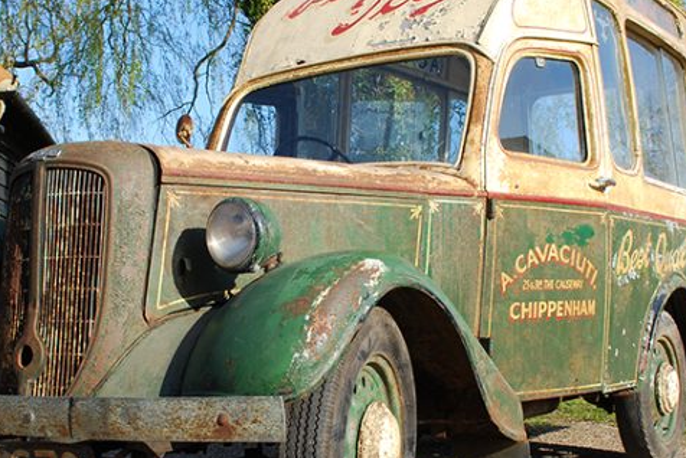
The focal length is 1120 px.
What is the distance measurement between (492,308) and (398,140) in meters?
0.89

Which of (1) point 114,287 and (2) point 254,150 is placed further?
(2) point 254,150

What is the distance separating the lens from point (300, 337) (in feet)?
11.1

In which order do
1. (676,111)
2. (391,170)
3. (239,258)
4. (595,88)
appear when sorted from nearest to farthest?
(239,258) < (391,170) < (595,88) < (676,111)

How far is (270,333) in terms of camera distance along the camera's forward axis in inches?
135

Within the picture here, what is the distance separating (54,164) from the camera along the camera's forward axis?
3.93m

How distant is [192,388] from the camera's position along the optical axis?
11.5 ft

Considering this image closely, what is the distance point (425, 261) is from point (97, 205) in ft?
4.59

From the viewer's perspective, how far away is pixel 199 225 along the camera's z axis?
3970mm

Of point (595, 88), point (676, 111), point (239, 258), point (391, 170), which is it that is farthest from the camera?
point (676, 111)

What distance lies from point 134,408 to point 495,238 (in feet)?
6.83

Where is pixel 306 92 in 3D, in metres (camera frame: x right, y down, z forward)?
(-0.18, -0.66, 5.42)

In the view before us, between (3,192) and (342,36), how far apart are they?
35.4 ft

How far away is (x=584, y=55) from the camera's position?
5.48 m

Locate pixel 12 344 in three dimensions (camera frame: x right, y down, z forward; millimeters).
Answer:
(-1173, 412, 3922)

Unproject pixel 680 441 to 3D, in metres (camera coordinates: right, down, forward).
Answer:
(1.96, 1.24, 6.58)

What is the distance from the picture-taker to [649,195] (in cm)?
600

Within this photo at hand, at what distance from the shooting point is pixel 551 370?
5.21 meters

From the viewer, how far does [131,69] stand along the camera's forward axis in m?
12.4

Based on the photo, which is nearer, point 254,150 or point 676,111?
point 254,150

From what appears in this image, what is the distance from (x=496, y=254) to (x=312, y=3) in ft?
6.10

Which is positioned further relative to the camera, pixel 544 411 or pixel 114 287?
pixel 544 411

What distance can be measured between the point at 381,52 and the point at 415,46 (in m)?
0.17
